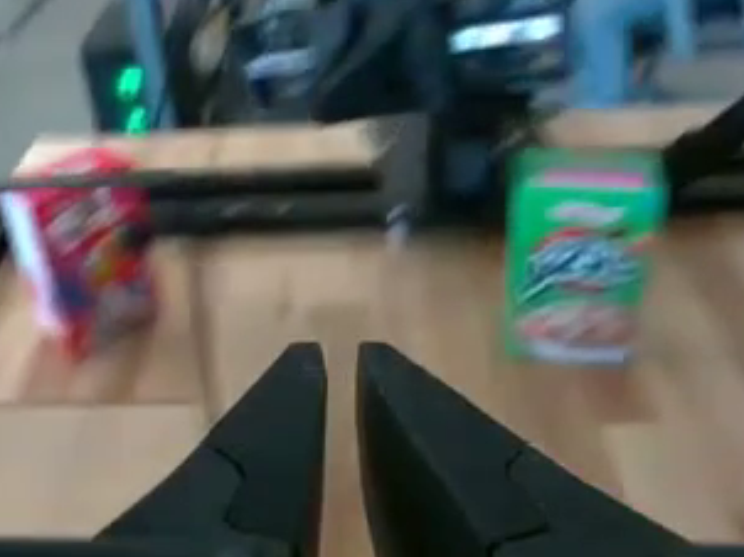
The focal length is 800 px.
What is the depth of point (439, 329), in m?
0.518
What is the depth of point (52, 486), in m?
0.380
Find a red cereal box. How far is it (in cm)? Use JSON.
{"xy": [80, 227], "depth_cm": 48.8}
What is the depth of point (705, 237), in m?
0.569
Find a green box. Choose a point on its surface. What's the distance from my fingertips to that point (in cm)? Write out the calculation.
Where the fingertips would meet: pixel (348, 383), depth ~ 11.0 cm
Green box: pixel (590, 198), depth ~ 42.0 cm
Forward = object depth - fingertip depth = 42.0 - 11.0 = 31.0 cm
Right of the fingertips ~ 15.6 cm
Down from the fingertips ~ -4.3 cm
Straight-line distance = sqrt(forward**2 + right**2 + down**2) = sqrt(31.0**2 + 15.6**2 + (-4.3)**2) = 35.0 cm
